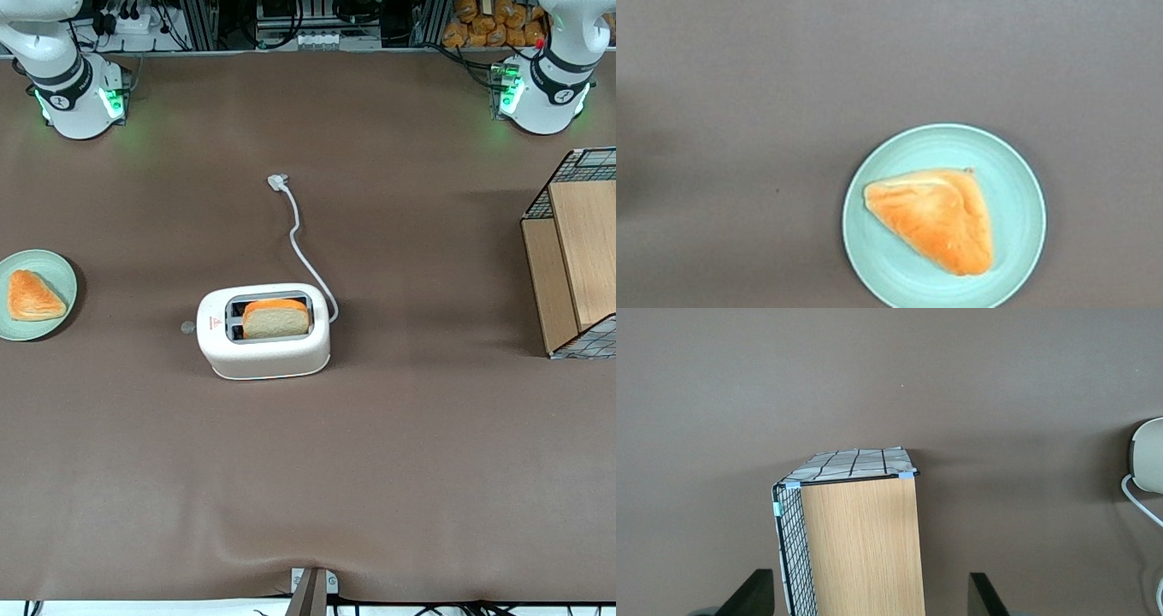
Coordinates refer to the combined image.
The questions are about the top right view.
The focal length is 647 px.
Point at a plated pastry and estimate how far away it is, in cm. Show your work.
Pixel: (934, 222)
Opposite edges: (882, 223), (989, 223)
Apparent span = 989 - 882 = 107 px
True span ≈ 10.5 cm
Depth = focal length * true span / apparent span = 647 * 10.5 / 107 = 63.5 cm
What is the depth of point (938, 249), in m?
0.63
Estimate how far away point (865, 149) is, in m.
0.64
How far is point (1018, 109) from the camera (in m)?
0.64
